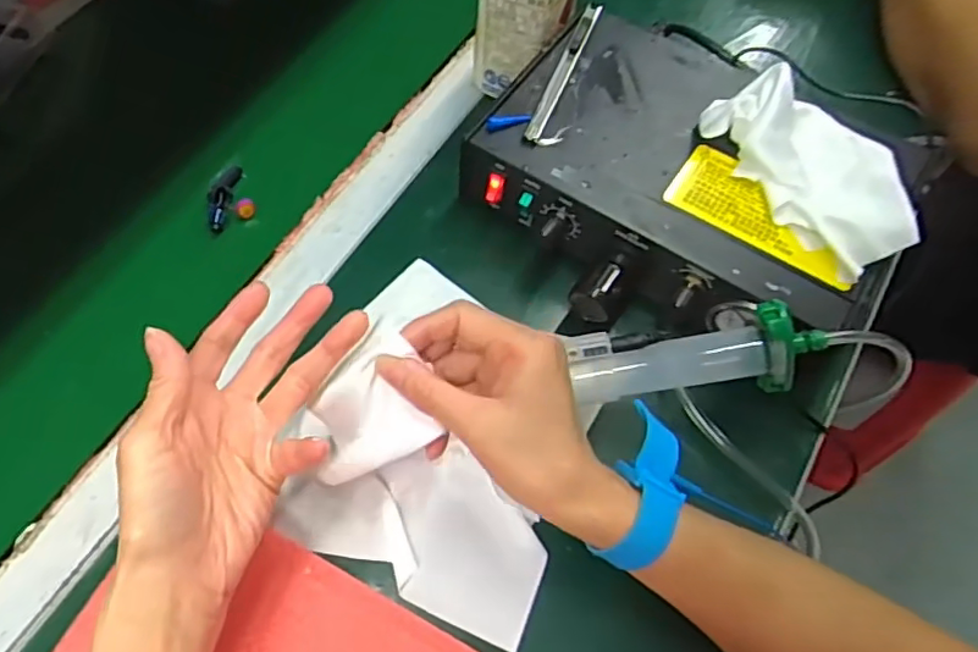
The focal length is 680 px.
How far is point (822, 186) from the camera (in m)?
0.36
